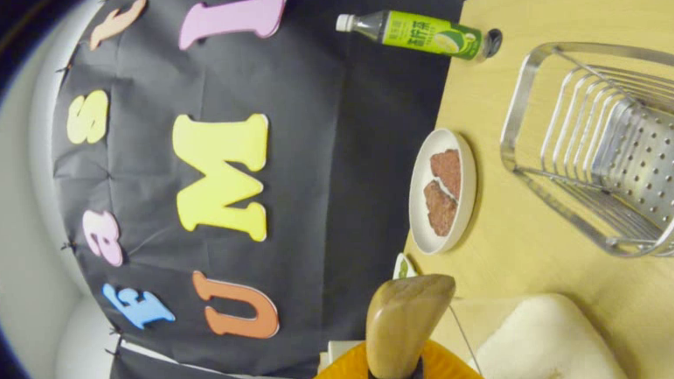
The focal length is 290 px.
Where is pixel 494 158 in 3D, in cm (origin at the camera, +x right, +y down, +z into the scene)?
(18.3, -4.7, 29.6)

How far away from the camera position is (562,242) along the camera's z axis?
0.17 meters

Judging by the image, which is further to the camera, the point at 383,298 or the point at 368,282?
the point at 368,282

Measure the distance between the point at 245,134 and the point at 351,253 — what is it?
436mm

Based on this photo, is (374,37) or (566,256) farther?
(374,37)

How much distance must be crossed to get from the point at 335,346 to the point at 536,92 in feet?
2.40

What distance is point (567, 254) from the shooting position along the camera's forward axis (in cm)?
16.1

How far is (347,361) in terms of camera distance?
0.10m

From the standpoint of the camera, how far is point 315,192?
2.227ft

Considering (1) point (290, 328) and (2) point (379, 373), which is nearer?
(2) point (379, 373)

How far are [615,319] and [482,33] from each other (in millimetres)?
394

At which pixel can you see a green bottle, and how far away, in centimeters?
(420, 32), 29.7 centimeters

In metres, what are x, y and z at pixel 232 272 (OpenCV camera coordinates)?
(-0.323, 0.267, 0.776)

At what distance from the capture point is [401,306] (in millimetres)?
84

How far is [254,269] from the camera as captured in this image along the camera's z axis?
0.77 metres

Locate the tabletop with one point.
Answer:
[661, 3]

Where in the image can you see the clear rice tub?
[556,365]

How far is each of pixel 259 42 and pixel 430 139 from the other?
469 millimetres

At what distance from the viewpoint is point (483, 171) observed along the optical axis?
1.044ft

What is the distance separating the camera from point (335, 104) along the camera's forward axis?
605mm
